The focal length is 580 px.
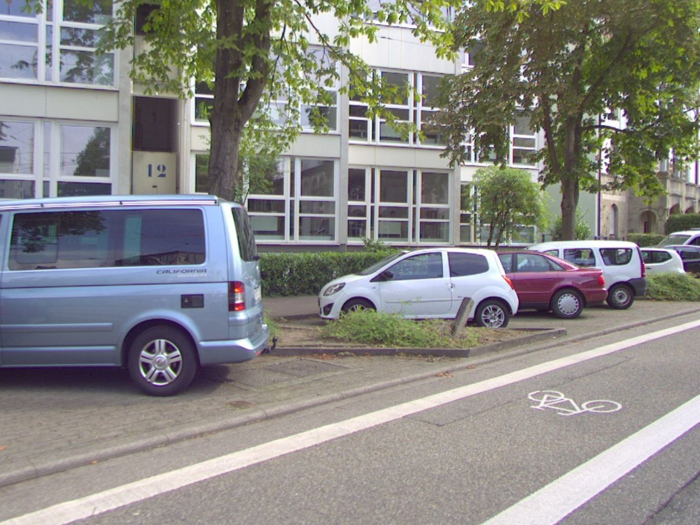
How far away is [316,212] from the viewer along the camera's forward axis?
64.9ft

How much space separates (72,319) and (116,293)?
1.70 feet

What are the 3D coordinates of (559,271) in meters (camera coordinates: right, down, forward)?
(4.31, 0.17, 12.80)

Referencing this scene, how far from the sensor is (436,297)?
10.5m

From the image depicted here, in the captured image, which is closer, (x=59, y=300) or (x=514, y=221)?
(x=59, y=300)

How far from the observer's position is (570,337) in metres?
9.90

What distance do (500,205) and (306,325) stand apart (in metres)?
18.1

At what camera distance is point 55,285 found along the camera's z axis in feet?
17.8

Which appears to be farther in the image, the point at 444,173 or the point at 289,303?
the point at 444,173

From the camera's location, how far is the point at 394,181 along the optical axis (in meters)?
27.5

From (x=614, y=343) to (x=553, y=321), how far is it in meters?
2.22

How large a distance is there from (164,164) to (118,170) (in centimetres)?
485

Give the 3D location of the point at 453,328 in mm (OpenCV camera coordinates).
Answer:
(1429, 892, 8504)

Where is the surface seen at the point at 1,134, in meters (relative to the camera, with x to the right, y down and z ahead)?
(-9.57, -3.37, 14.56)

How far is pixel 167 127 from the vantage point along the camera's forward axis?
977 inches

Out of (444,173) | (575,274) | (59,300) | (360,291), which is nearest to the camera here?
(59,300)

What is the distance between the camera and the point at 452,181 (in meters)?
23.6

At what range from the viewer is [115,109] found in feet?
44.4

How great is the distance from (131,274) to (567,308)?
9.93 meters

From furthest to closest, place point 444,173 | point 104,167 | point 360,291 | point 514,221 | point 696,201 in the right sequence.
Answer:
point 696,201 → point 514,221 → point 444,173 → point 104,167 → point 360,291

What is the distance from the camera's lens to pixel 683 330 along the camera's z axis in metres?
11.3

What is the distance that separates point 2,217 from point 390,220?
18.2 metres

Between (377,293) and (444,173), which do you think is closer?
(377,293)
